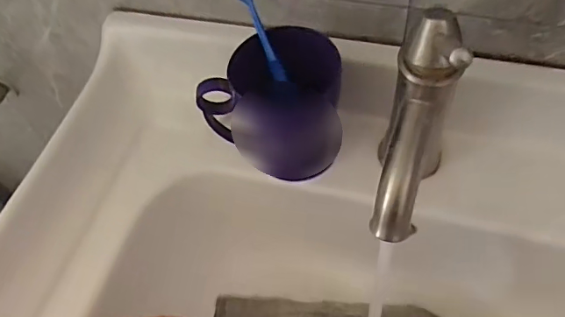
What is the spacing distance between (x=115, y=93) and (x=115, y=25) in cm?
7.2

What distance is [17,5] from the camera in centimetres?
56.9

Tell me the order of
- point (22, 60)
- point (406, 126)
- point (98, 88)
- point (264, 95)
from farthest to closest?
point (22, 60) → point (98, 88) → point (264, 95) → point (406, 126)

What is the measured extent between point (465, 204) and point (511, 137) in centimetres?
7.5

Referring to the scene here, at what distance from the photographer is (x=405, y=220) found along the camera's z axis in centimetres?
35.7

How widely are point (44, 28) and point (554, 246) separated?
59.6 centimetres

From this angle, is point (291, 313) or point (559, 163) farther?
point (291, 313)

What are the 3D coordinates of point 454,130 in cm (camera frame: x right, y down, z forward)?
(16.3, -2.6, 46.8)

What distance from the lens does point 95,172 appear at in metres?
0.490

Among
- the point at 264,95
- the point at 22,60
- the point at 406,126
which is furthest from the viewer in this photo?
the point at 22,60

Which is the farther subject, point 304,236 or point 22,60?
point 22,60

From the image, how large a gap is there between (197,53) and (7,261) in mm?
266

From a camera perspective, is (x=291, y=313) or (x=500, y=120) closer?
(x=500, y=120)

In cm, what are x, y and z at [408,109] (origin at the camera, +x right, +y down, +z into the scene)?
(9.5, -3.8, 37.5)

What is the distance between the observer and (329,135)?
447 mm

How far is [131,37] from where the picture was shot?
520 millimetres

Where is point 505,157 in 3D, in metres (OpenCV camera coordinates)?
(0.208, -0.001, 0.460)

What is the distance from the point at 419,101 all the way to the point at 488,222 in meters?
0.158

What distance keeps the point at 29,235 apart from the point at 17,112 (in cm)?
42.0

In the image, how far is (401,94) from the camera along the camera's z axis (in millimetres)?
387

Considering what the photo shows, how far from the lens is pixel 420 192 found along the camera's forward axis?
467mm

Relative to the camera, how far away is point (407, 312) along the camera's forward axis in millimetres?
502

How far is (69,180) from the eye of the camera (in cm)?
47.7
